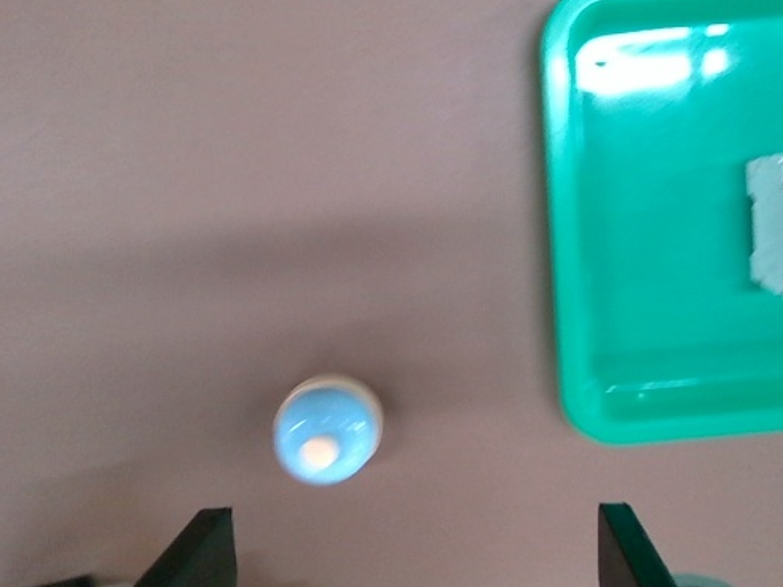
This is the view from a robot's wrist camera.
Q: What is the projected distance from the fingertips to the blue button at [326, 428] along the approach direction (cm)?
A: 19.1 centimetres
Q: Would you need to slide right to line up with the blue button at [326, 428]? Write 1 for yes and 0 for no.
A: 0
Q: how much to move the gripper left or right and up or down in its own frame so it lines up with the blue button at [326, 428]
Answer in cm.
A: left: 6.3 centimetres / down: 4.2 centimetres
